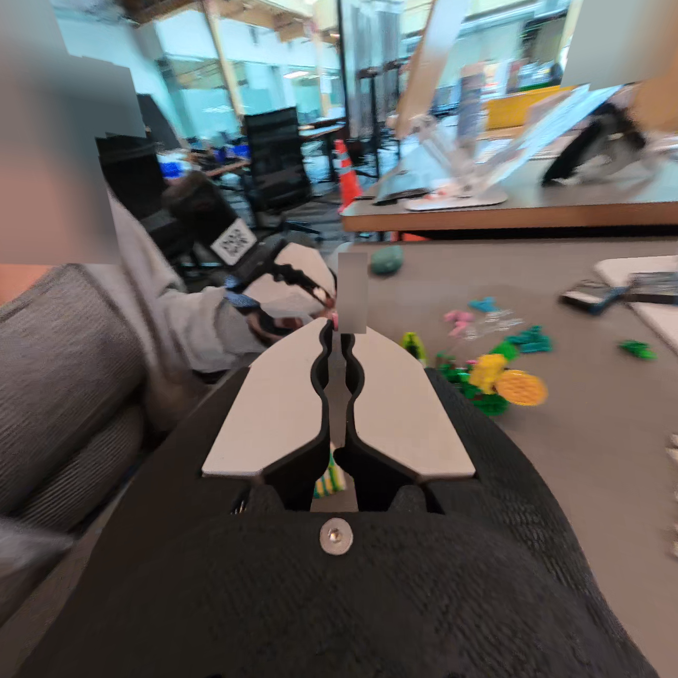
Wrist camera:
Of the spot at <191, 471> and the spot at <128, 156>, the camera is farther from the spot at <128, 156>.
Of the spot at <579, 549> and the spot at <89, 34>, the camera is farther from the spot at <89, 34>.
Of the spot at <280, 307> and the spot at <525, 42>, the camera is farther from the spot at <525, 42>.
